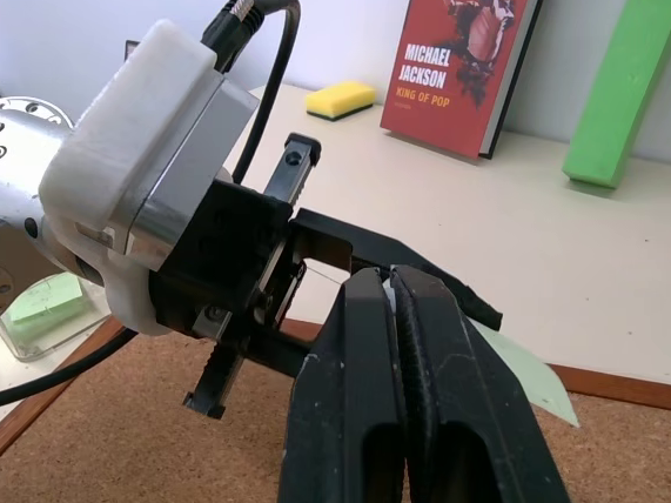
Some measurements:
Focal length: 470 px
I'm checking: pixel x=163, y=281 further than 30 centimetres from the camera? No.
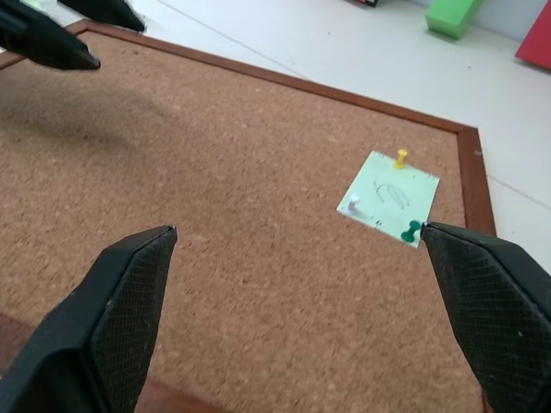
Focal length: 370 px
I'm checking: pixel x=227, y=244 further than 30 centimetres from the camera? No.
